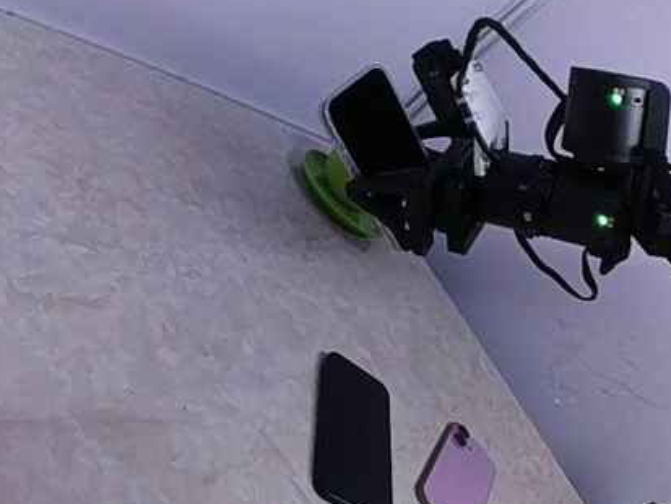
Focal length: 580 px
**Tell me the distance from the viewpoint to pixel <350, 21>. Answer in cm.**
75.0 cm

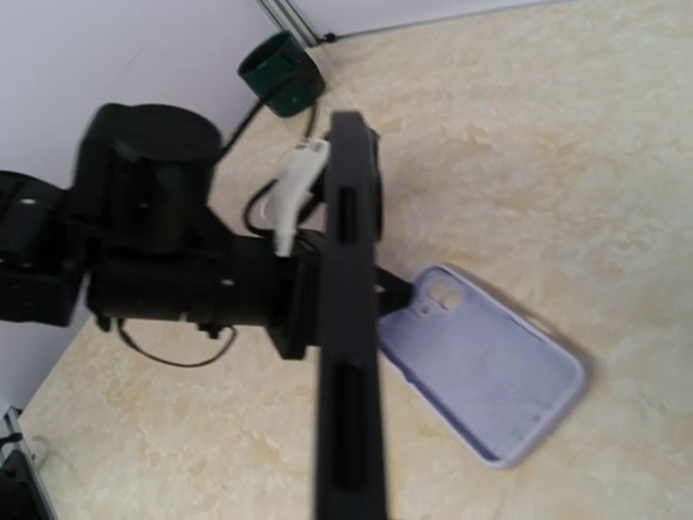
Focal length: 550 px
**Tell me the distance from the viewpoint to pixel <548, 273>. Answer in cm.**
34.0 cm

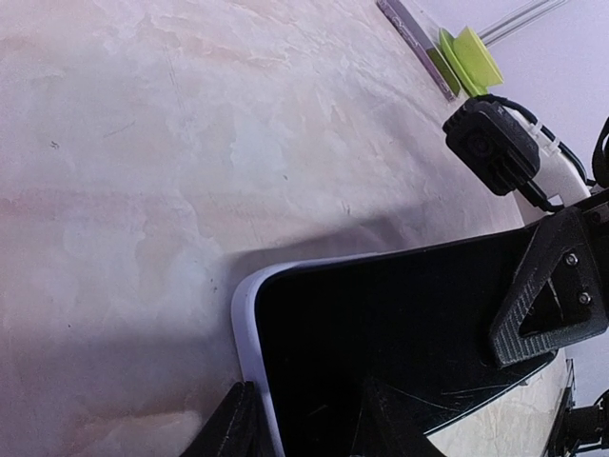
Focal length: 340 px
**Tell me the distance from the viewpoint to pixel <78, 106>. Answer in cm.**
8.8 cm

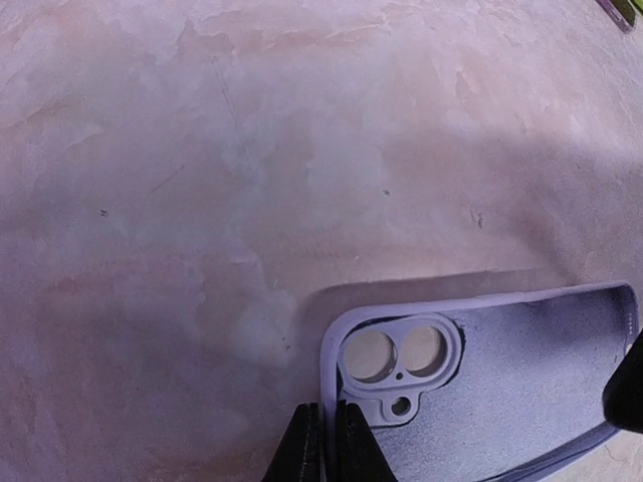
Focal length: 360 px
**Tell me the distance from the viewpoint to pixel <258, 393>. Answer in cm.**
9.6 cm

